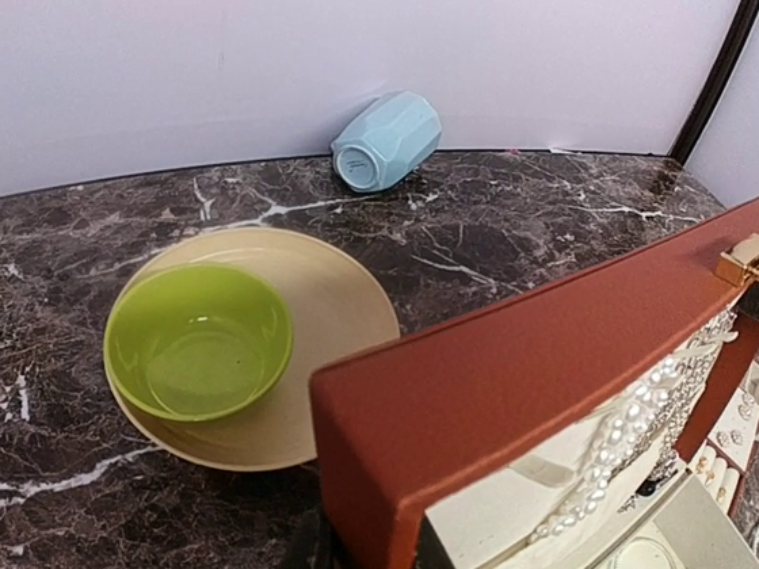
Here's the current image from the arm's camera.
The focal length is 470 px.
Operator: If you stood behind the lens, would the gold latch be on your right compared to the case lid?
Robot: Yes
Operator: Which of the case lid or the gold latch has the larger y coordinate if y increases downward in the image?
Robot: The case lid
Operator: Nudging the gold latch so it sits nearer the image's vertical centre line means moving it which way, left or right?
Robot: Left
Operator: In a depth map from this camera where larger values mean farther, would the gold latch have a smaller value than the case lid?
Robot: No
Operator: If a depth cutoff kept only the closer of the case lid and the gold latch, would the case lid be cut out?
Robot: No
